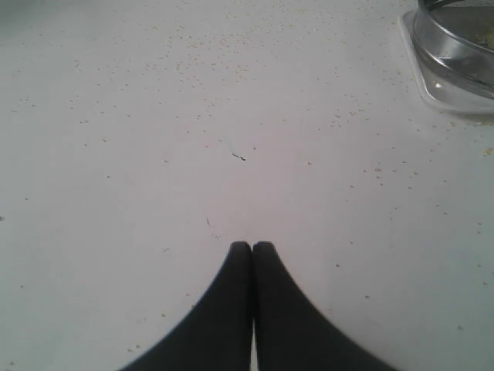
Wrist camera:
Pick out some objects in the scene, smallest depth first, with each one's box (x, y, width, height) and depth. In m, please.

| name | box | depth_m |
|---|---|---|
| metal sieve | [412, 0, 82, 99] | 0.336 |
| clear plastic tray | [398, 11, 96, 103] | 0.356 |

